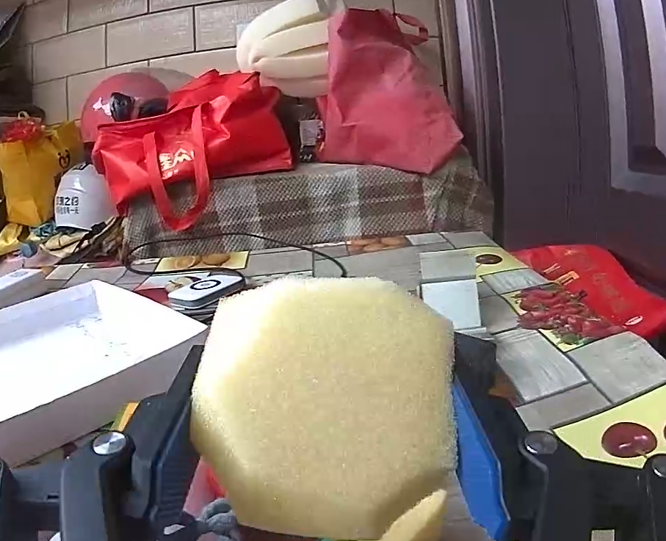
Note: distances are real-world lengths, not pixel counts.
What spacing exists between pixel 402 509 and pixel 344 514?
13 millimetres

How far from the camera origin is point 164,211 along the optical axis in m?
0.82

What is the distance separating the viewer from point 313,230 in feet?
2.80

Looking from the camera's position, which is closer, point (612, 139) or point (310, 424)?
point (310, 424)

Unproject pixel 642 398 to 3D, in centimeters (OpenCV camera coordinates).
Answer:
(22.3, 9.7, 26.3)

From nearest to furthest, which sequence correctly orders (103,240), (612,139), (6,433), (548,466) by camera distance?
(548,466)
(6,433)
(612,139)
(103,240)

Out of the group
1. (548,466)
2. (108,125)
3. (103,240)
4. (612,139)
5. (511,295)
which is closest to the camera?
(548,466)

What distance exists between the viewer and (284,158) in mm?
868

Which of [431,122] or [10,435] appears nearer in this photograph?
[10,435]

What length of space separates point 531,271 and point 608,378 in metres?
0.26

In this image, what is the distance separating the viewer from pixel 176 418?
87mm

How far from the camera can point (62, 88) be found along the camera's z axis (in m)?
1.07

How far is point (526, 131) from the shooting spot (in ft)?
2.57

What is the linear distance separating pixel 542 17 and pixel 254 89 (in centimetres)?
59.3

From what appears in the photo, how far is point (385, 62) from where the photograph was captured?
0.79 metres

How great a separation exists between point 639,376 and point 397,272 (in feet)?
1.17

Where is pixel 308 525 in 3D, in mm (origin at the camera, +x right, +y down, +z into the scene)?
(-5, 51, 81)

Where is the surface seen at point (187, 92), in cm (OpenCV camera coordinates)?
(-30.1, -36.6, 85.2)

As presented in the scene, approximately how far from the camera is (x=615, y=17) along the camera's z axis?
22.80 inches

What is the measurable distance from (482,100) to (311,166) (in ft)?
1.25

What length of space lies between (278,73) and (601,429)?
86.1 centimetres

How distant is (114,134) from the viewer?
32.69 inches
